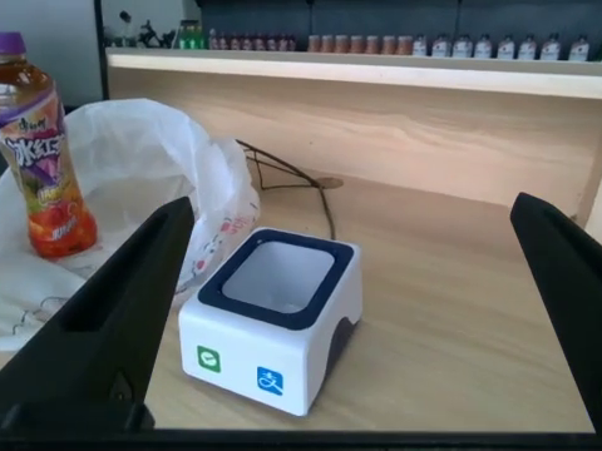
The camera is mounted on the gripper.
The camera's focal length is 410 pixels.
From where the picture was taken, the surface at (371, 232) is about 19 in away.
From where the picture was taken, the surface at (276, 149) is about 28 in away.
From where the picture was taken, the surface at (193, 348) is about 11 in away.
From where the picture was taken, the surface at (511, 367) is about 11 in away.
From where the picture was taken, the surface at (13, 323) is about 14 in away.
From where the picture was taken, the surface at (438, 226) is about 19 in away.
